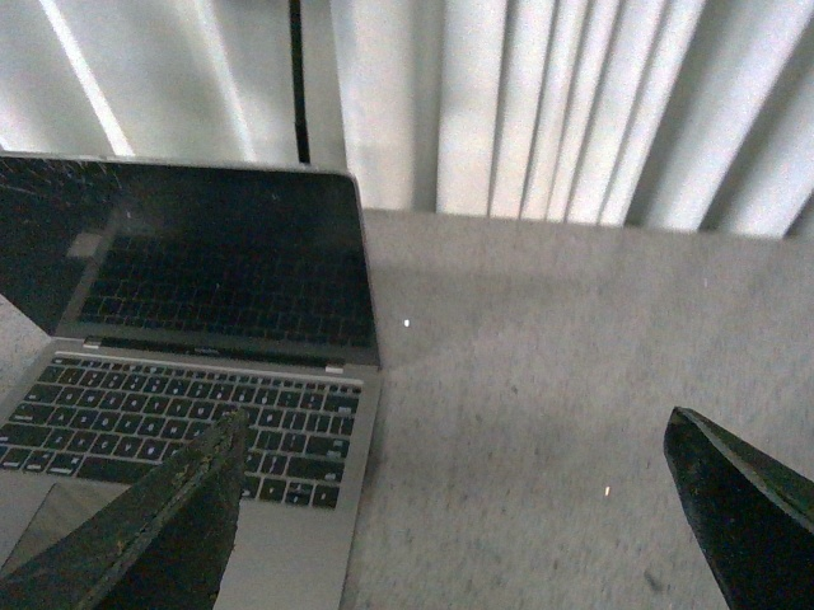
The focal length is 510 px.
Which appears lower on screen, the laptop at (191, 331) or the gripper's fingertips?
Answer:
the gripper's fingertips
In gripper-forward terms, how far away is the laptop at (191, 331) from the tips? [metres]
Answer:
0.274
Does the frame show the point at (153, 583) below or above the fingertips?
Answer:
below
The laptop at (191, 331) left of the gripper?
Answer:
yep
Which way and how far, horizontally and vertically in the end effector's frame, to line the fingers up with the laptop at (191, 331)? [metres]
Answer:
left by 0.186 and down by 0.152
